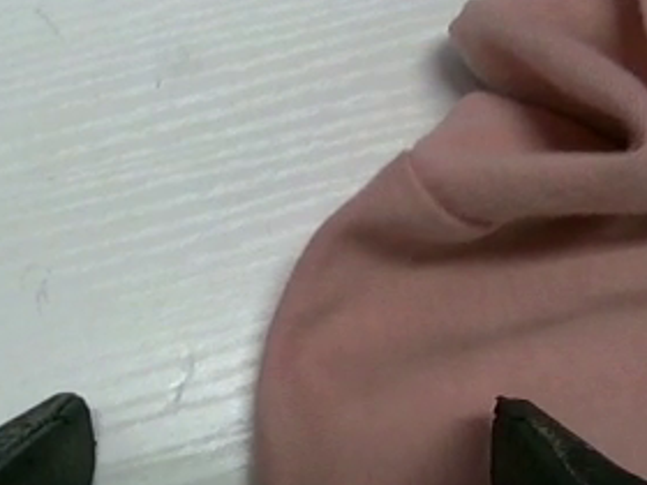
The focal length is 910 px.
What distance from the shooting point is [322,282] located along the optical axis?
0.158m

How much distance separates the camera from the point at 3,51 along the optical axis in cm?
17.2

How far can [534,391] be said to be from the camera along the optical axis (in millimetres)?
158

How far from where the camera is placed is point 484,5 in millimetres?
166

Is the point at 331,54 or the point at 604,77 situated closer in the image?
the point at 604,77

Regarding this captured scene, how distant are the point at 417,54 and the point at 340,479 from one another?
0.274 feet

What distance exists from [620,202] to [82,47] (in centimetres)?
10.2

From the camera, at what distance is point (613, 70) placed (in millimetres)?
156

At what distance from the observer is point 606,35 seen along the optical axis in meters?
0.162

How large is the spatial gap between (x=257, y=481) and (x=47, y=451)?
0.129 feet

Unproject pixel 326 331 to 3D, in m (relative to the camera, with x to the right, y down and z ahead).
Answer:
(0.001, 0.015, 0.156)

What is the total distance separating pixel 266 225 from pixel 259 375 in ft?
0.093

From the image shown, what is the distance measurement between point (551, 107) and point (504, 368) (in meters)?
0.047

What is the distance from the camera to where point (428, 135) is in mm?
165

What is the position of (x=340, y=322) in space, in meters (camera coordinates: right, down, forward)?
(0.003, 0.014, 0.157)

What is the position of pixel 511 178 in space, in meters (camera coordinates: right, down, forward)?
(0.031, -0.010, 0.150)

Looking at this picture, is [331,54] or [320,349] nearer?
[320,349]

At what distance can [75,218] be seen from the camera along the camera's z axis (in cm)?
16.4

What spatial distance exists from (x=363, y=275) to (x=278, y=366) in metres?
0.022

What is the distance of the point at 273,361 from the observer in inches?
6.08
